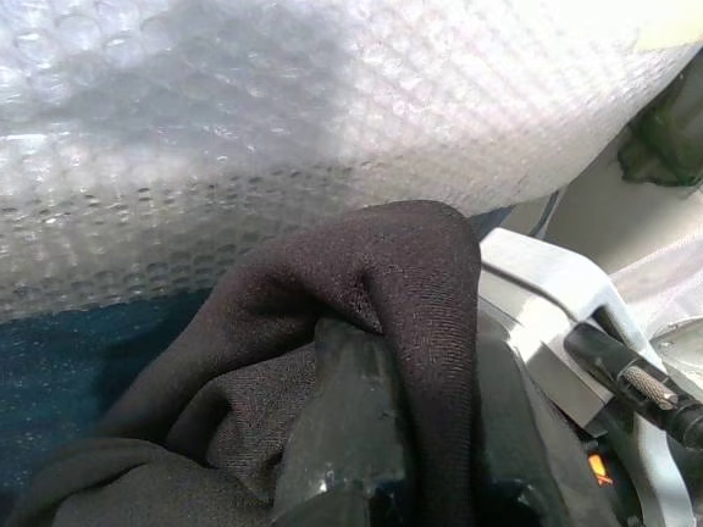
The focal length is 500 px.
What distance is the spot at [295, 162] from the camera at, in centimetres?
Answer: 15.6 centimetres
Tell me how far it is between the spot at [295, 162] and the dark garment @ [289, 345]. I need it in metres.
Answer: 0.074 metres
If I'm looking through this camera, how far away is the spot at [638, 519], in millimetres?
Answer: 124 millimetres
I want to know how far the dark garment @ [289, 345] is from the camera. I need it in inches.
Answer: 4.0 inches
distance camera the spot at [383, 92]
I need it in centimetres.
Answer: 15.0 centimetres
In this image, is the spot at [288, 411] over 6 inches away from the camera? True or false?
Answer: false
